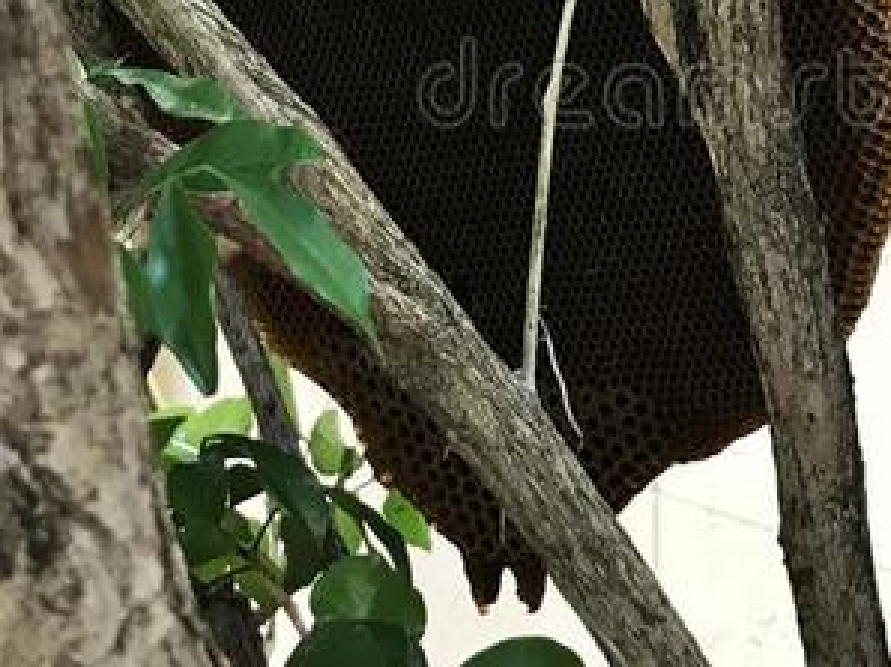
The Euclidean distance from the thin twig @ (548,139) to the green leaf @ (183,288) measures 17.1 cm.
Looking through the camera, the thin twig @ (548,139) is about 78.4 cm away.
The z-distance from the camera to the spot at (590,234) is 88.3 cm.
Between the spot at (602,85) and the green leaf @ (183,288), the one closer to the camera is the green leaf @ (183,288).
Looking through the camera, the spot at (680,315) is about 87.7 cm away.
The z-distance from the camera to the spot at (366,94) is 88.2 cm.
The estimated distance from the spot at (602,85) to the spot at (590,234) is 3.9 cm.
